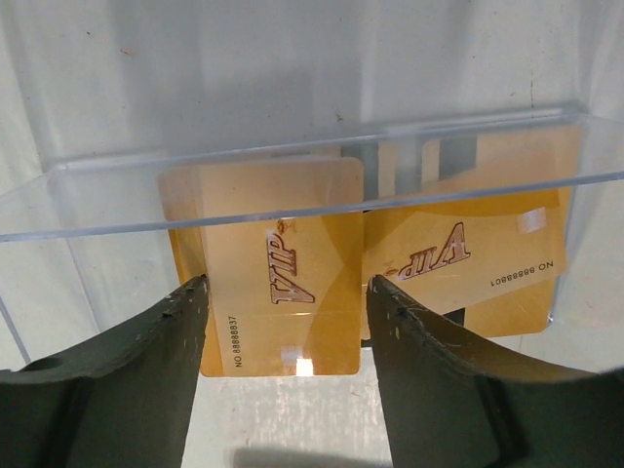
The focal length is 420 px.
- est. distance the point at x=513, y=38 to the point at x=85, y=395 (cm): 15.1
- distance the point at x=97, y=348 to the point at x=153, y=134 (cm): 8.3
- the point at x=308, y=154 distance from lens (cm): 14.6
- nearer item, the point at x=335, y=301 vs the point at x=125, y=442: point at x=125, y=442
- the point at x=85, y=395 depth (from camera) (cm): 5.8
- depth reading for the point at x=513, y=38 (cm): 13.6
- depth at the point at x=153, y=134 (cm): 14.1
